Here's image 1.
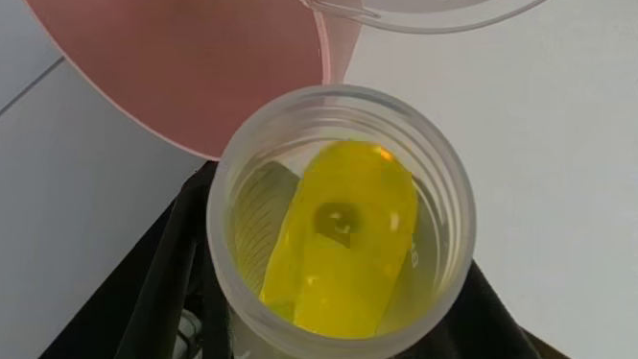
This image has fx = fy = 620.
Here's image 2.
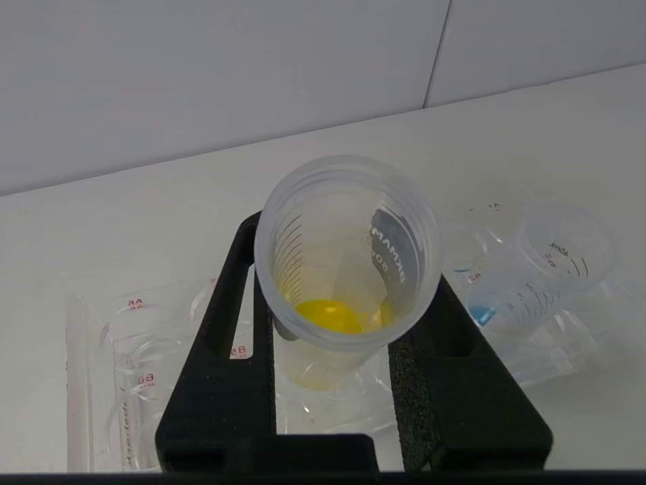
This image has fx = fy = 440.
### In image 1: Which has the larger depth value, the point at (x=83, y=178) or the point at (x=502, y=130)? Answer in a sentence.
It would be the point at (x=83, y=178).

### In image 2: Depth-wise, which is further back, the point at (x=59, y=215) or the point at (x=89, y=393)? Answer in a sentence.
That's the point at (x=59, y=215).

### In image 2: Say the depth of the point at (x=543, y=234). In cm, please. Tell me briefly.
Approximately 32.2 cm.

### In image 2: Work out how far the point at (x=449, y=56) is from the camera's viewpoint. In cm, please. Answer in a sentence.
The point at (x=449, y=56) sits about 38.8 cm away.

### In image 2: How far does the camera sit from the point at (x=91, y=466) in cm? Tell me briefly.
20.5 cm or so.

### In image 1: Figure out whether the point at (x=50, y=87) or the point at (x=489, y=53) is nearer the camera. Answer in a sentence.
The point at (x=489, y=53) sits closer.

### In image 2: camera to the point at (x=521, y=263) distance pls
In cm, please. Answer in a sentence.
I'd estimate 30.1 cm.

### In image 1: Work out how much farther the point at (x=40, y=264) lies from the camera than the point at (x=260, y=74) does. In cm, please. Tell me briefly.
Something like 27.5 cm.

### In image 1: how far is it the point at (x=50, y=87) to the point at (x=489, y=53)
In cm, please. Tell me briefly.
~31.0 cm

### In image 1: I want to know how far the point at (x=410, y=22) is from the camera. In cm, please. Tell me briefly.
Roughly 11.8 cm.

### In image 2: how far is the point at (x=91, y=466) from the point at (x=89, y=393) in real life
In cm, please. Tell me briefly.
Estimated: 3.9 cm.

